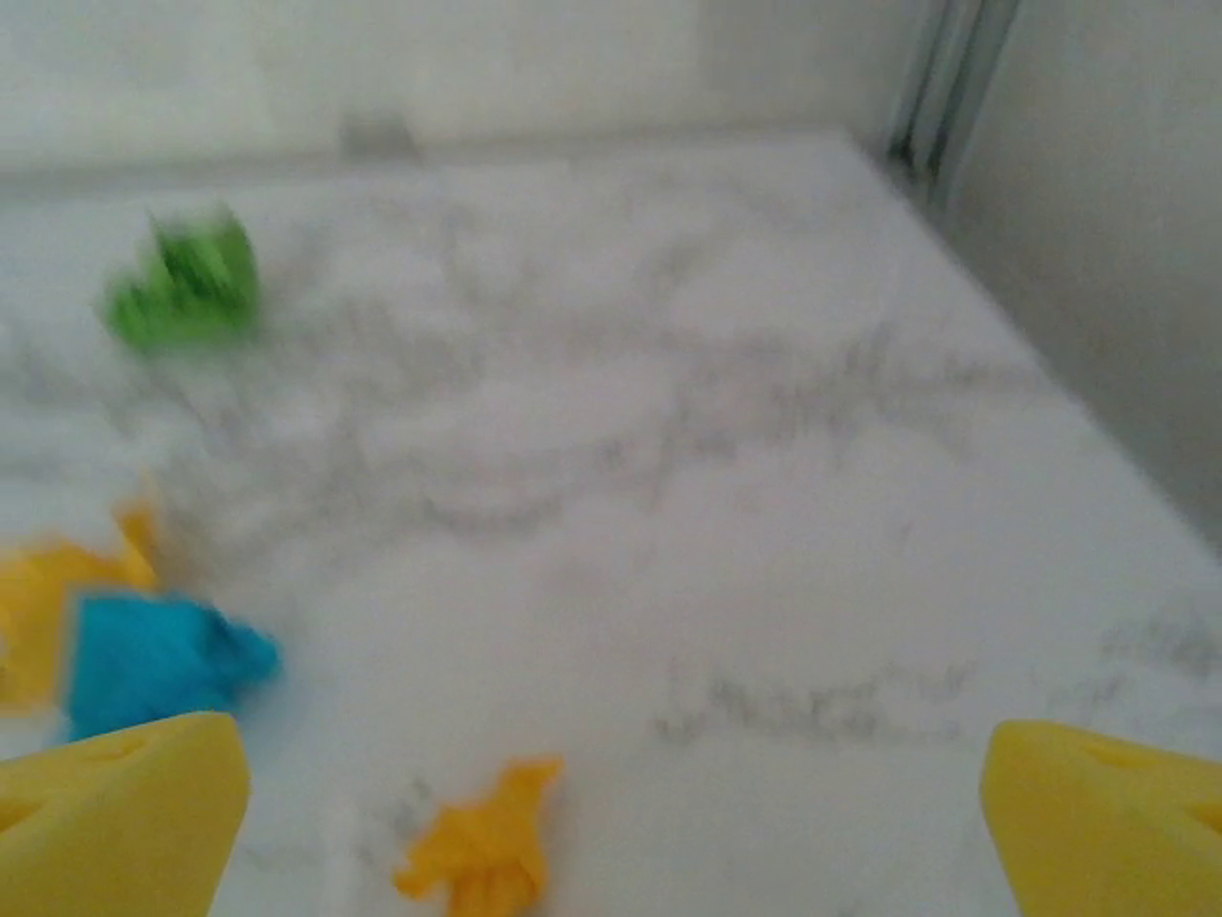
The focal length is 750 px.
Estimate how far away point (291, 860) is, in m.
0.184
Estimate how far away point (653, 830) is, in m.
0.191
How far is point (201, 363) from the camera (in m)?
0.305
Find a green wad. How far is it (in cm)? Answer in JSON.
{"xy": [193, 291], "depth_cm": 29.3}
